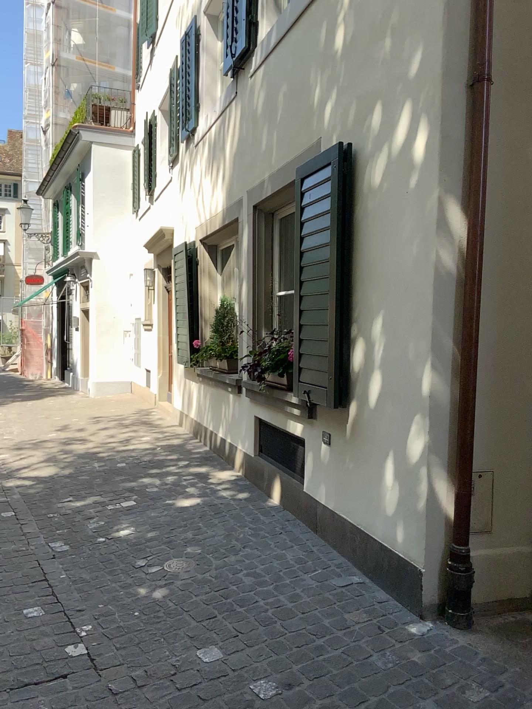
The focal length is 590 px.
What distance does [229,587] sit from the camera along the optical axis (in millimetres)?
3148

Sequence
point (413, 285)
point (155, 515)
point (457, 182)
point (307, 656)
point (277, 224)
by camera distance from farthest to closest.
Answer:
point (277, 224) > point (155, 515) > point (413, 285) > point (457, 182) > point (307, 656)

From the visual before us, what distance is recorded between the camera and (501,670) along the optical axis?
7.82ft

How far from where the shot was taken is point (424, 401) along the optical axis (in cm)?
282

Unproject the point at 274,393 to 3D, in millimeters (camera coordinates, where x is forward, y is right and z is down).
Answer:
(4543, 55, 313)

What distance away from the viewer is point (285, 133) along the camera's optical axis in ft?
14.3

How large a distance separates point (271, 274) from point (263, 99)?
1.44 meters

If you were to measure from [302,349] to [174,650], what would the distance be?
1.93 meters

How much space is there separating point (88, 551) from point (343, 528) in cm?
158

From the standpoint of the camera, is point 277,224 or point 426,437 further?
point 277,224

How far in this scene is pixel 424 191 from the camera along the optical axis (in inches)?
109

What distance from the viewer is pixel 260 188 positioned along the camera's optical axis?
15.9ft

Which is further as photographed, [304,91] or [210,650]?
[304,91]

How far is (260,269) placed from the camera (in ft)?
16.3

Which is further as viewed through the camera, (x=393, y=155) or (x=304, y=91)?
(x=304, y=91)

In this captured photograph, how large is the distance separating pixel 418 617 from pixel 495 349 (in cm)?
132

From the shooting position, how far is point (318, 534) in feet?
12.6

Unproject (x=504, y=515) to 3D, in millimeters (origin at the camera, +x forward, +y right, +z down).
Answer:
(2857, 1143, 785)

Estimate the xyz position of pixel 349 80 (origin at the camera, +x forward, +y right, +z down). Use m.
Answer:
(3.44, 0.48, -1.58)

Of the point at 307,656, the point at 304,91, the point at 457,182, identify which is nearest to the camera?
the point at 307,656

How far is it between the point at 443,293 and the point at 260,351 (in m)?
2.19

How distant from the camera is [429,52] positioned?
9.02 ft

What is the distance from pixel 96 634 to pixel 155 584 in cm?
52
